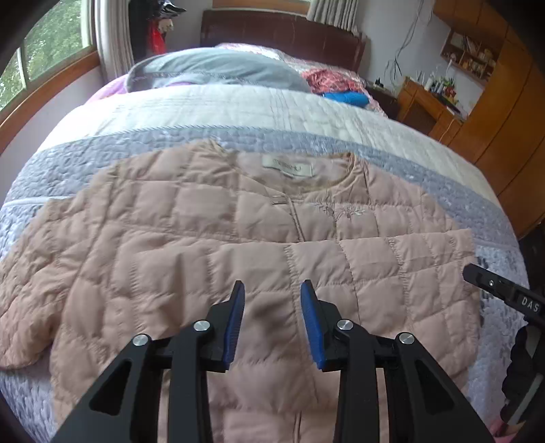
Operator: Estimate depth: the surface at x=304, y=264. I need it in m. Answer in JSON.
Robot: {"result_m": 0.160}
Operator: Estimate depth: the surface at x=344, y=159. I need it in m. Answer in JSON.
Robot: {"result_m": 0.264}
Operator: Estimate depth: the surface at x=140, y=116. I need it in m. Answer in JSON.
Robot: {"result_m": 0.301}
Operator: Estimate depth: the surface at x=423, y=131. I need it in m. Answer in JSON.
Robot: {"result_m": 1.675}
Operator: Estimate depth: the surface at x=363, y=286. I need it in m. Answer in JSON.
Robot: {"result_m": 0.152}
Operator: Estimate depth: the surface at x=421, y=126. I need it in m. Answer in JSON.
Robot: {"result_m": 1.681}
